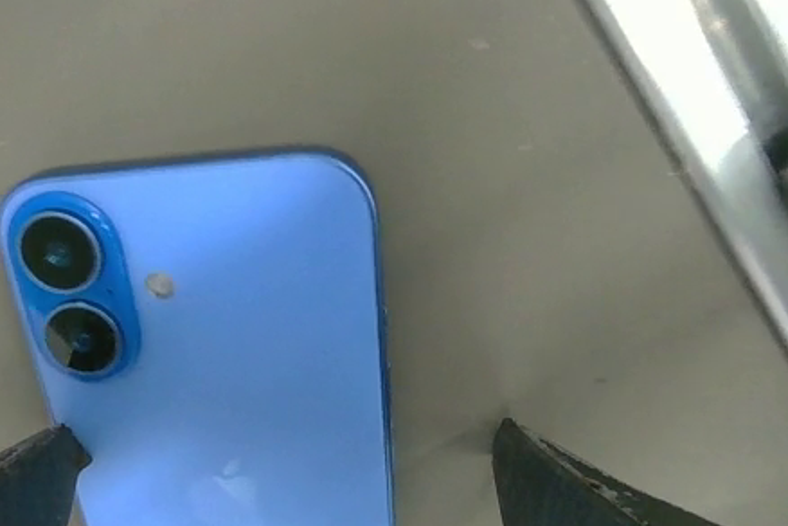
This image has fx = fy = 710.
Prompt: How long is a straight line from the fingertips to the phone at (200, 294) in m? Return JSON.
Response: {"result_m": 0.036}

